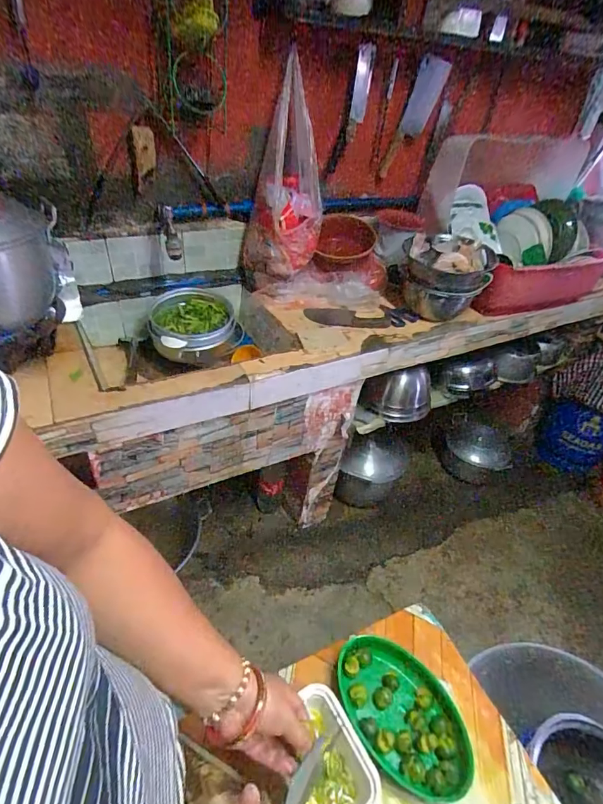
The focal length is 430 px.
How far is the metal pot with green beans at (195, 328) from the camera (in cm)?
119.5
